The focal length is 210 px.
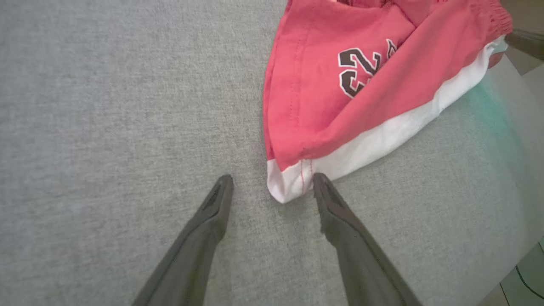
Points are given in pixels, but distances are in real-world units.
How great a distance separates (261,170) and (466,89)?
212 mm

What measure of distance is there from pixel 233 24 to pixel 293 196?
0.388 feet

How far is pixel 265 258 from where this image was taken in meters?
0.100

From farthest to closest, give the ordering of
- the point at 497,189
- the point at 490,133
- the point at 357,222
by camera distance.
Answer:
1. the point at 490,133
2. the point at 497,189
3. the point at 357,222

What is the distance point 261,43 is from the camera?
0.138 m

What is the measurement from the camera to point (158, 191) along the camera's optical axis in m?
0.091

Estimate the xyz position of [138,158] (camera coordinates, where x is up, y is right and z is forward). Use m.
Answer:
(0.002, -0.059, 0.092)

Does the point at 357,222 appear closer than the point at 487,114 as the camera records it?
Yes

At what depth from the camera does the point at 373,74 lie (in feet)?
0.413

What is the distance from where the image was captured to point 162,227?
88 mm

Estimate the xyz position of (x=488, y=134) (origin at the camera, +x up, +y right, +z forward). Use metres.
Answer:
(0.031, 0.239, 0.218)

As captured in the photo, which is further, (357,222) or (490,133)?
(490,133)

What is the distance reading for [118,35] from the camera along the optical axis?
0.106m

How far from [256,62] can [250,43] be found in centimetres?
1.5

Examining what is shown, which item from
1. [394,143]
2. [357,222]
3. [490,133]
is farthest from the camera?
[490,133]

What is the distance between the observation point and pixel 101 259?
78 mm

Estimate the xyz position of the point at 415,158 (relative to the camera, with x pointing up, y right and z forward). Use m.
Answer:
(0.003, 0.111, 0.157)

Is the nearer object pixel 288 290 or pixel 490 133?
pixel 288 290

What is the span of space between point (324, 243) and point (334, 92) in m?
0.084

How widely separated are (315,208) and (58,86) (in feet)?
0.449

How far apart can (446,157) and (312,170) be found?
14.7 centimetres

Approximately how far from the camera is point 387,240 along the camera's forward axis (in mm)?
129

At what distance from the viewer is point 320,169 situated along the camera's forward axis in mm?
107
